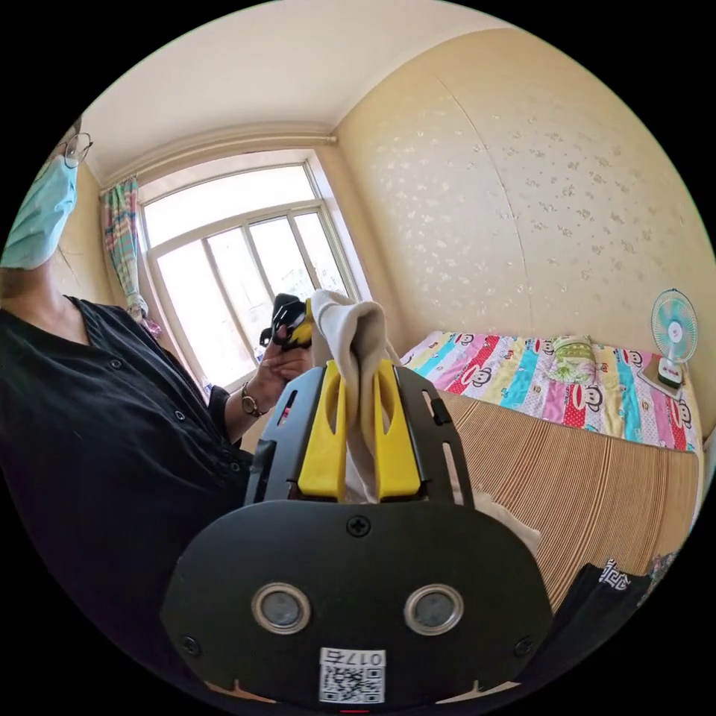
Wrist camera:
In this image, the depth of pixel (303, 197) is roughly 1.78 m.
In this image, the depth of pixel (534, 312) is roughly 1.17 m.
In this image, the depth of pixel (452, 230) is roughly 1.38 m.
In this image, the depth of pixel (470, 406) is roughly 0.99 m.
